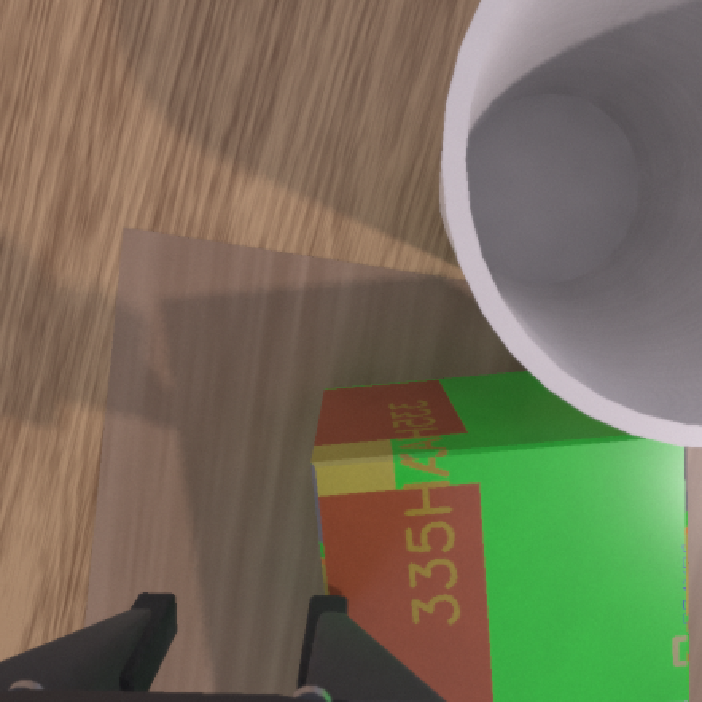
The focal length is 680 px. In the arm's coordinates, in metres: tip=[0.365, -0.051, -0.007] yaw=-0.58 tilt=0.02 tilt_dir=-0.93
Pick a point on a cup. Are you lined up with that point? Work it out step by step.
Cup: pixel (667, 190)
Spot straight below the gripper: (278, 492)
Error right in the picture ≈ 0.095 m
Error up in the picture ≈ 0.083 m
Picture right, in the arm's axes = (cos(yaw), sin(yaw)) = (cos(-0.58), sin(-0.58)) = (0.836, -0.548)
Picture up, in the arm's axes = (-sin(yaw), cos(yaw)) = (0.548, 0.836)
Move = error right × picture right + error up × picture up = 0.095 × (0.836, -0.548) + 0.083 × (0.548, 0.836) = (0.125, 0.017) m
Goal = tip + move = (0.365, -0.051) + (0.125, 0.017) = (0.490, -0.034) m
Length of the move = √(0.125² + 0.017²) = 0.126 m
Lined up (within 0.02 m)? 0.126 ≥ 0.02, so no
